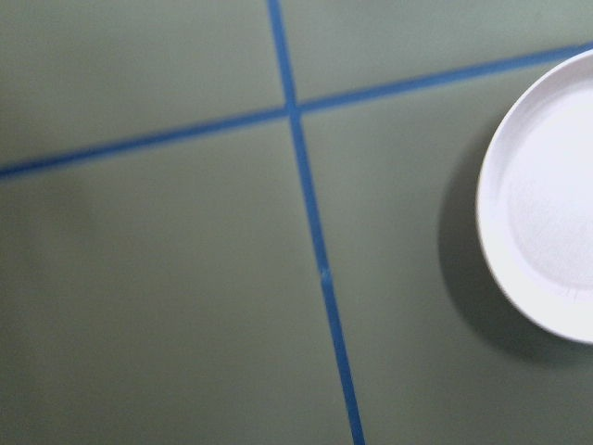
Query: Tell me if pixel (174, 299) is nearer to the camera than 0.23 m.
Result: No
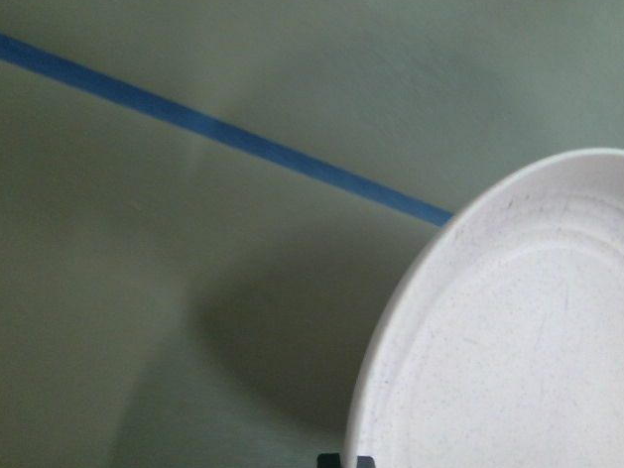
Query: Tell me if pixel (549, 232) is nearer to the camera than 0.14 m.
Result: No
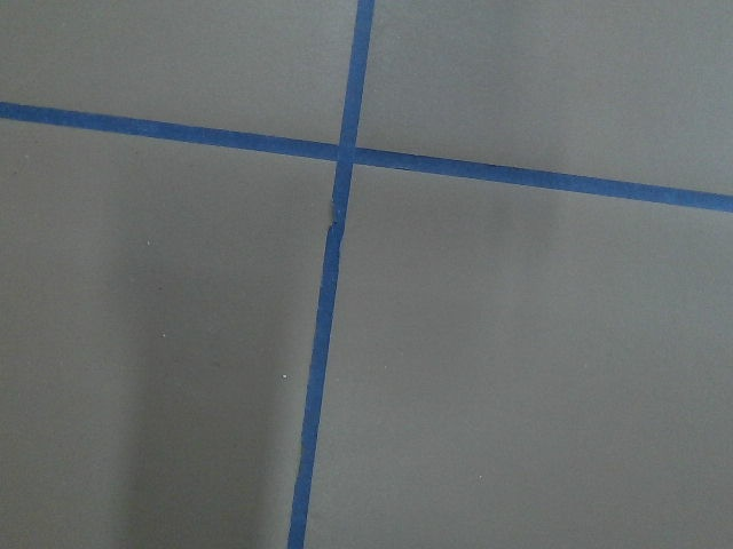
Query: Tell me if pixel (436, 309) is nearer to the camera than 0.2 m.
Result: No
